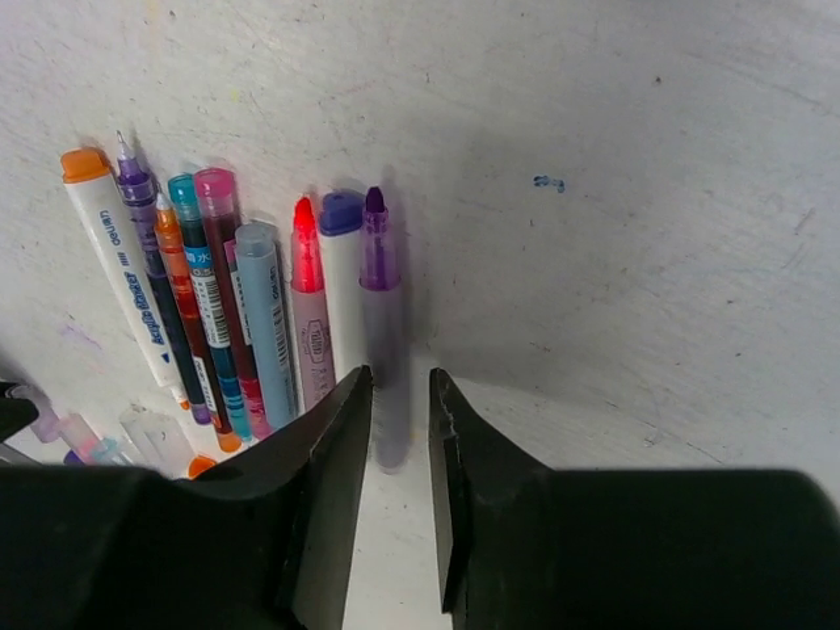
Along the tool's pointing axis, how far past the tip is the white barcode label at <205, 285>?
Close to 2.9 cm.
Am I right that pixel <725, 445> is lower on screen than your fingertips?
Yes.
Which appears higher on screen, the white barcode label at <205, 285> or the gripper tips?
In the photo, the white barcode label at <205, 285> appears higher than the gripper tips.
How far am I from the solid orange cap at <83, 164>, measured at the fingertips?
roughly 11.4 cm
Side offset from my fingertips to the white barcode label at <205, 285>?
It comes to 6.2 cm left.
